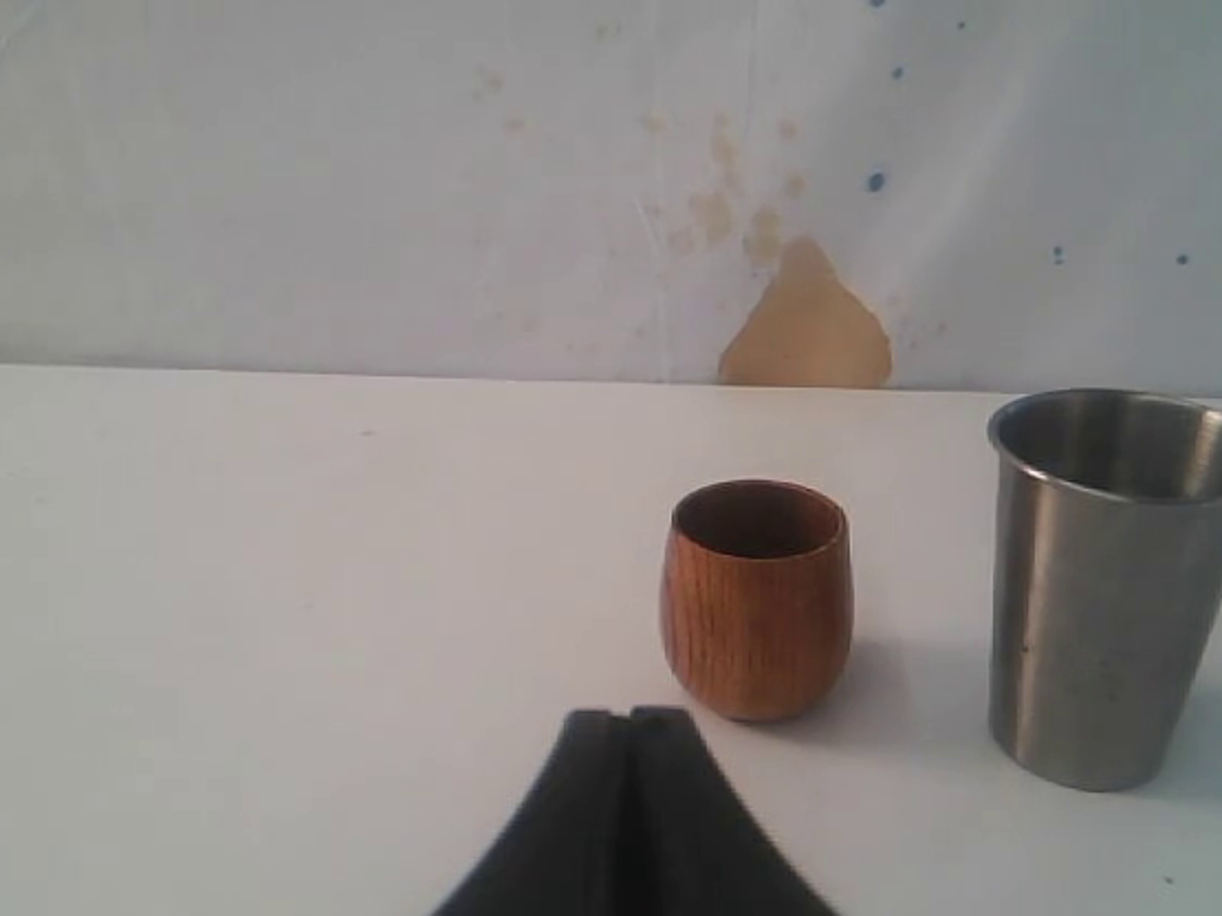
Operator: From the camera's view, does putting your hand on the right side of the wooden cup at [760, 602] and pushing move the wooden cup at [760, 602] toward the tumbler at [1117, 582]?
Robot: no
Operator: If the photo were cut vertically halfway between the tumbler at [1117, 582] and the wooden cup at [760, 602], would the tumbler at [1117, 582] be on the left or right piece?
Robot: right
